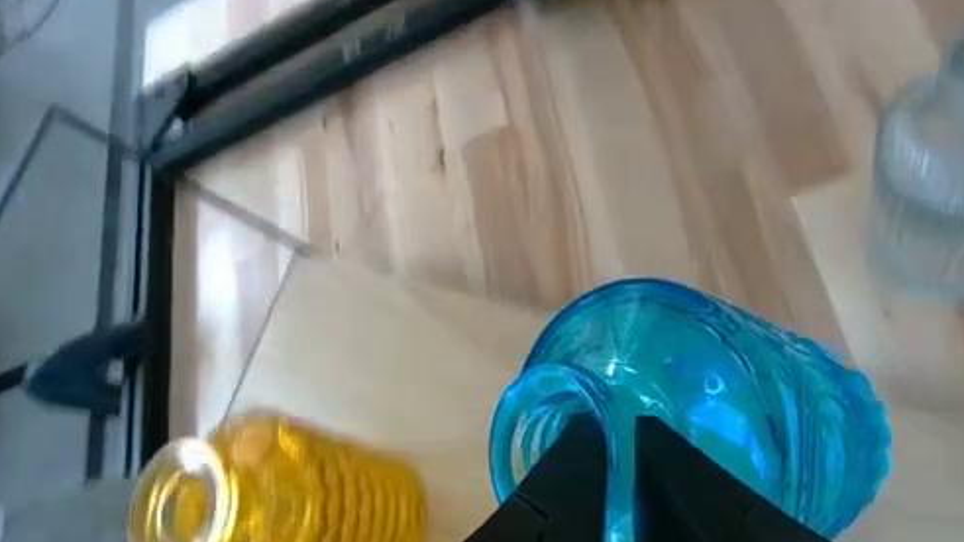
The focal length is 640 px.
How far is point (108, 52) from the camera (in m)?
2.285
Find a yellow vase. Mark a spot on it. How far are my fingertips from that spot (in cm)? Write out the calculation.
Where the fingertips would meet: at (624, 446), depth ≈ 11.0 cm
Yellow vase: at (271, 495), depth ≈ 20.6 cm
Ahead = object depth - fingertip depth = 20.6 - 11.0 = 9.6 cm
Right of the fingertips ≈ -10.6 cm
Down from the fingertips ≈ 3.3 cm
Straight-line distance = sqrt(ahead^2 + right^2 + down^2) = sqrt(9.6^2 + (-10.6)^2 + 3.3^2) = 14.7 cm
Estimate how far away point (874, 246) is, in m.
0.276
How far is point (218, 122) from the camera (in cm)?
46.6
